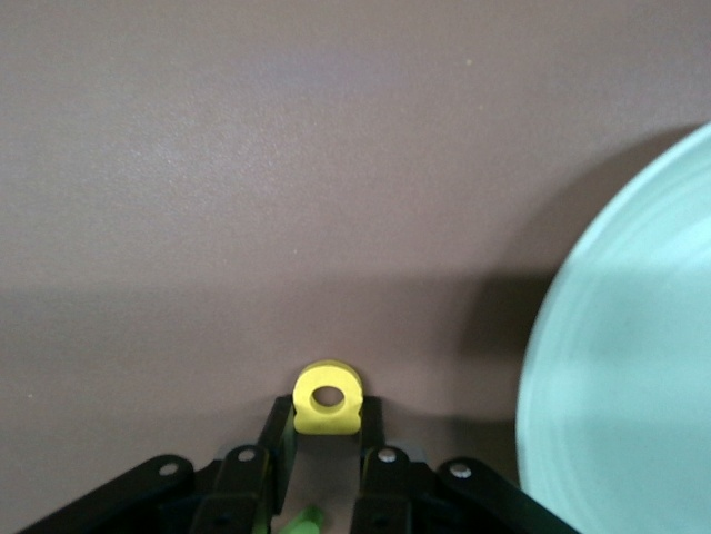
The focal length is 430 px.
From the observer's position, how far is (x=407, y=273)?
0.497 ft

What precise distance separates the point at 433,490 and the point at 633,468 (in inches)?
3.29

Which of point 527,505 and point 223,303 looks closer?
point 527,505

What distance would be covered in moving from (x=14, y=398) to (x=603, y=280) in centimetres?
22.1

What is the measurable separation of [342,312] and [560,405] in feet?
0.258

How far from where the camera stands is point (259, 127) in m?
0.152

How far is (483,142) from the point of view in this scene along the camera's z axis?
0.479ft

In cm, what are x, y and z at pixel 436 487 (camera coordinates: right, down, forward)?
(2.0, 5.7, 11.1)

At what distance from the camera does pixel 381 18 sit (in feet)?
0.476

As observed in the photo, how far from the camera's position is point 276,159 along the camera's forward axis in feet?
0.499

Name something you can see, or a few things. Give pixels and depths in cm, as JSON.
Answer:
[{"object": "yellow letter", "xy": [327, 399], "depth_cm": 15.6}]

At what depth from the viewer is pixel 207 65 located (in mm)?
151

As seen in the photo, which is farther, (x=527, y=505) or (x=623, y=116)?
(x=623, y=116)

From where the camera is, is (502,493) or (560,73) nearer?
(502,493)

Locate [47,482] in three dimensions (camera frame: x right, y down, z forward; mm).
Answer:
(-124, 85, 170)

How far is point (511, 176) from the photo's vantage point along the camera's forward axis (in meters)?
0.146

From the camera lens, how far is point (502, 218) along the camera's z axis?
0.483 feet

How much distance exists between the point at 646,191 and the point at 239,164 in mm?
130
